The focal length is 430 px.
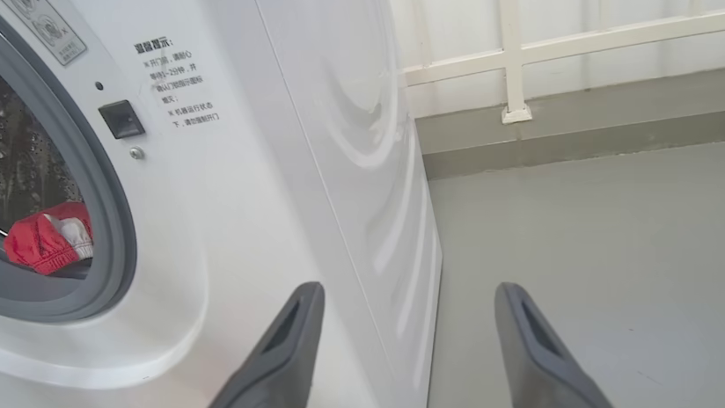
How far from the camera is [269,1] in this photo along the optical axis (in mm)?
260

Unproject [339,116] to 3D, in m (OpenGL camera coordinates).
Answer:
(-0.018, 0.068, -0.342)

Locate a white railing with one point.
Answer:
(625, 36)

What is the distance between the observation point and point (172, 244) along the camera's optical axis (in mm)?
323

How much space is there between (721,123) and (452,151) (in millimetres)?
541

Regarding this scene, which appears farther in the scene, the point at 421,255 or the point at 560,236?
the point at 560,236

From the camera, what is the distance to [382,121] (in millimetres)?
457

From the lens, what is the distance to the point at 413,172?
1.904ft

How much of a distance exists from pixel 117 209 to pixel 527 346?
0.317 meters

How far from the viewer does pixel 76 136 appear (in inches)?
11.29

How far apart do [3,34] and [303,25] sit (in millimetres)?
173

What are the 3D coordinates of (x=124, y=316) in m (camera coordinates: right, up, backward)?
(-0.210, -0.100, -0.390)

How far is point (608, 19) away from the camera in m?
0.878

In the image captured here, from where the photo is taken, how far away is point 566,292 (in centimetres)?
63.0

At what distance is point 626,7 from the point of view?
867 millimetres

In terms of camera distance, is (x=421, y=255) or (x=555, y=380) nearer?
(x=555, y=380)

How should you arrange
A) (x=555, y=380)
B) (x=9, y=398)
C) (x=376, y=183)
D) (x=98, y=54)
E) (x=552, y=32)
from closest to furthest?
1. (x=555, y=380)
2. (x=98, y=54)
3. (x=376, y=183)
4. (x=9, y=398)
5. (x=552, y=32)

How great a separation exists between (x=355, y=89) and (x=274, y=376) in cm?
33.7
